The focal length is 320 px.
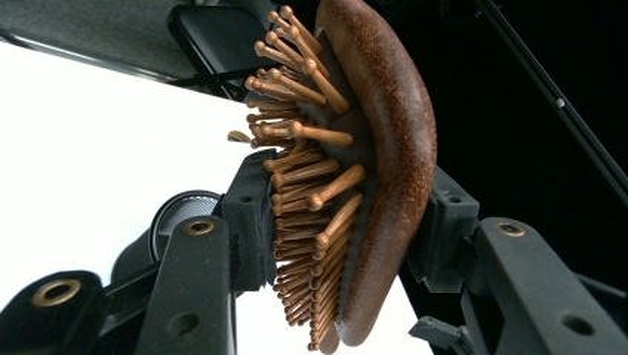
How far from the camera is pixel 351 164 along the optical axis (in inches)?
3.42

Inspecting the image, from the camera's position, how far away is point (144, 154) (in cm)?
35.0

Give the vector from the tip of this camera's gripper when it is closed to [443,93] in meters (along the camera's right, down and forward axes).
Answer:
(0.481, -0.319, 1.103)

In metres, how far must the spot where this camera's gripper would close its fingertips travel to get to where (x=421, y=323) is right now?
0.238

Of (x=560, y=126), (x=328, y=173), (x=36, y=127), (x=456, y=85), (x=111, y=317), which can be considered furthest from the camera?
(x=456, y=85)

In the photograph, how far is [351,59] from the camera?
0.080 metres

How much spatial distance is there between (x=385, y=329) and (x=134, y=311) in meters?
0.494

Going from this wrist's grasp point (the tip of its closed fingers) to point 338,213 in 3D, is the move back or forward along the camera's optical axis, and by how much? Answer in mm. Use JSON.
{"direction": "back", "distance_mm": 27}

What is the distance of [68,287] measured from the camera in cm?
6.0

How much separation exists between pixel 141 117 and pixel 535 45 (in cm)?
116.5

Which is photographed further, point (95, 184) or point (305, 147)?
point (95, 184)

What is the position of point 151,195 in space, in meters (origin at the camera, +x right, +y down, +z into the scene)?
(-0.169, 0.019, 0.334)

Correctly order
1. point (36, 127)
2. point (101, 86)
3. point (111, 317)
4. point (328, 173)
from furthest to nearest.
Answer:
1. point (101, 86)
2. point (36, 127)
3. point (328, 173)
4. point (111, 317)

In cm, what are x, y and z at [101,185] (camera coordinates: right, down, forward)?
(-20.2, 0.8, 30.4)

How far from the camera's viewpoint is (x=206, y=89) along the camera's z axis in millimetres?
931

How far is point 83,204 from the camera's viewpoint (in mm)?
285

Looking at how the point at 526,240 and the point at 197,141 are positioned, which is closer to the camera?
the point at 526,240

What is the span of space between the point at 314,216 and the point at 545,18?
50.13 inches

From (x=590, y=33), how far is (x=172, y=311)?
4.223 ft

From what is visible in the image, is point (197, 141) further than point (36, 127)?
Yes

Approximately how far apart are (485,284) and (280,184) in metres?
0.056

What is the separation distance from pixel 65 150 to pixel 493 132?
3.879ft

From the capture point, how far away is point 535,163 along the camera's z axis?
1.028m

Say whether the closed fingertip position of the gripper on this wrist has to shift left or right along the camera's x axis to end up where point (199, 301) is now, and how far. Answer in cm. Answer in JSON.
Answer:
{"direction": "left", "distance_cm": 3.0}

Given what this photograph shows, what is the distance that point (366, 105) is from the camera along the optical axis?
77 mm

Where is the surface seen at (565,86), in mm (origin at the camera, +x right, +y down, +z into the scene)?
(763, -277, 969)

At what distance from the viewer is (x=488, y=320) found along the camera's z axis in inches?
2.81
